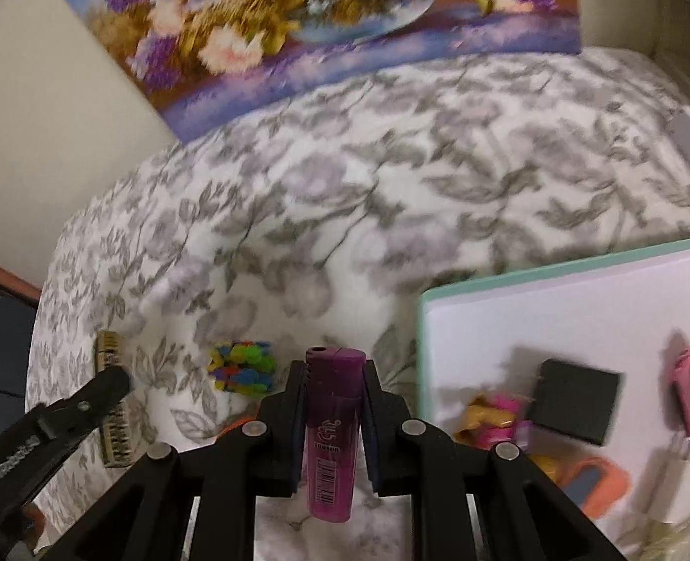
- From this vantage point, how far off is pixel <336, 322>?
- 20.9 centimetres.
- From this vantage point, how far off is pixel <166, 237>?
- 31.4 centimetres.
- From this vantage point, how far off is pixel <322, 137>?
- 28.2 centimetres.
